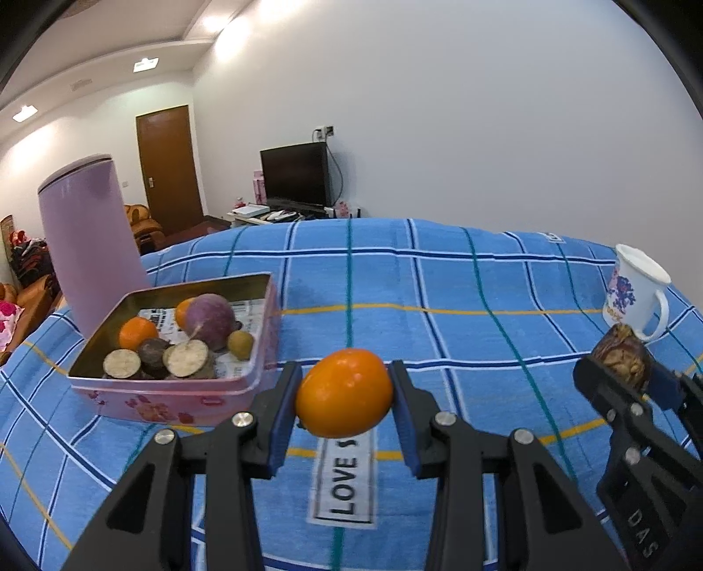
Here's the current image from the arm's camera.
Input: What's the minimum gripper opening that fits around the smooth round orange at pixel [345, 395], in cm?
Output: Just about 3.8 cm.
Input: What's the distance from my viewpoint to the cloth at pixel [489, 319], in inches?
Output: It's roughly 10.1 in from the lens.
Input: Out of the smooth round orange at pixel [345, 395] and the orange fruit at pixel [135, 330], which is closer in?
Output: That would be the smooth round orange.
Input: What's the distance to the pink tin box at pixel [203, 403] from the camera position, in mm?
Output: Approximately 153 mm.
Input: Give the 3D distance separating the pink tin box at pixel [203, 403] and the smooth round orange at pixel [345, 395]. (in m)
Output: Estimated: 0.118 m.
